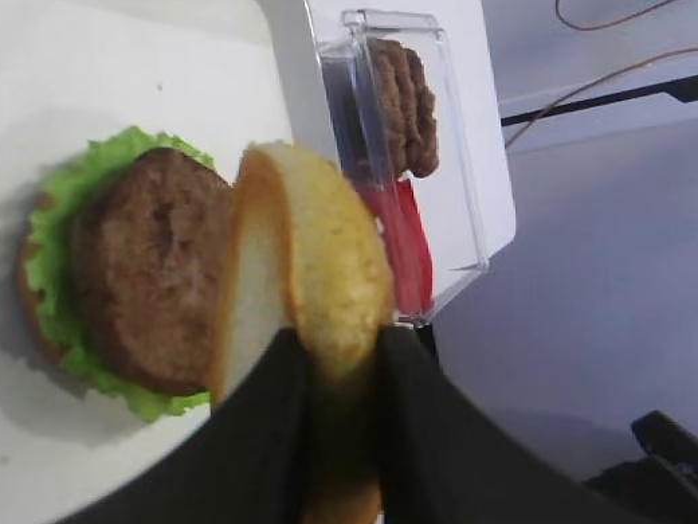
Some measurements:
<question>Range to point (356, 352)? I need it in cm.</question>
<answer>10.9 cm, roughly.</answer>
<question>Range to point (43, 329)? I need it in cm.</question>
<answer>21.8 cm, roughly.</answer>
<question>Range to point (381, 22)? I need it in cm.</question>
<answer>40.5 cm, roughly.</answer>
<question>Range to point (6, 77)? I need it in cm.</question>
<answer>23.6 cm, roughly.</answer>
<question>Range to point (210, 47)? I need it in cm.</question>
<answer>33.3 cm, roughly.</answer>
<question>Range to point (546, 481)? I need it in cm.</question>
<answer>7.0 cm, roughly.</answer>
